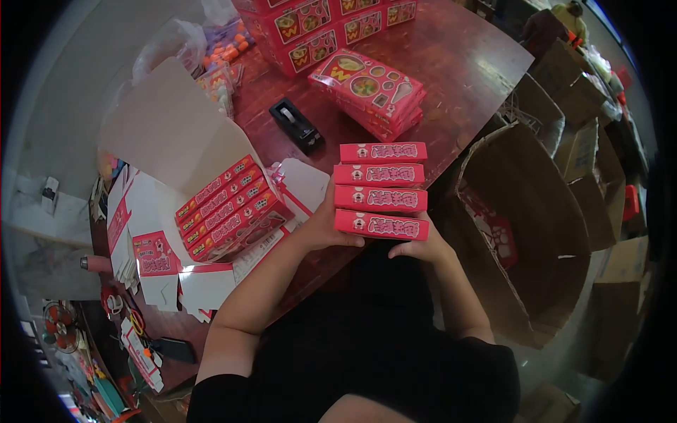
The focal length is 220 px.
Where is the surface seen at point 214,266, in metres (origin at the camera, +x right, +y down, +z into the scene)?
(-0.292, 0.147, 0.459)

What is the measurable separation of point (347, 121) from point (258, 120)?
0.855ft

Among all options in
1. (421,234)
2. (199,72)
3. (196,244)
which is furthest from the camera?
(199,72)

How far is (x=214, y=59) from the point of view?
62.5 centimetres

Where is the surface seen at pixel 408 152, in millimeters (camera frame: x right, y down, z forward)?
(103, -75, 280)

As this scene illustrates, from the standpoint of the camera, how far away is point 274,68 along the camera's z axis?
610mm

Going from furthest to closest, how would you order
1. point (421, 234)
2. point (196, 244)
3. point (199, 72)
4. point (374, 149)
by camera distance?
point (199, 72) → point (196, 244) → point (374, 149) → point (421, 234)

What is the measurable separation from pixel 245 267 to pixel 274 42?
57.9 cm

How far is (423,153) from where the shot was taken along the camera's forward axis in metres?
0.277

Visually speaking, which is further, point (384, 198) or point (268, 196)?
point (268, 196)

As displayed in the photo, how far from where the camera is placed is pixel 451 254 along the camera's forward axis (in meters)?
0.366

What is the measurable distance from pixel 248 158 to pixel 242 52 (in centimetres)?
63.9

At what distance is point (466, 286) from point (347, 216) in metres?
0.287

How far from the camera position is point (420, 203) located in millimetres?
265

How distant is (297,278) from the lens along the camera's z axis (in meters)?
0.461

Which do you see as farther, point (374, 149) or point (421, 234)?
point (374, 149)

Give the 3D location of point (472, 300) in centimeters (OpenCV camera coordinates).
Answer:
(27.1, 18.2, 32.9)

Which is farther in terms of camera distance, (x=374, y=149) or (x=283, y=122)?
(x=283, y=122)

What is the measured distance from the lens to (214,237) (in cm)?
34.5

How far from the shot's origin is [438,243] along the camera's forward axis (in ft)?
1.219

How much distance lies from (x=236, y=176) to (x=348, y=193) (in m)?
0.224

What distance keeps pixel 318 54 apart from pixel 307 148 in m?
0.338

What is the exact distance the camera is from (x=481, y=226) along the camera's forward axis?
919 mm
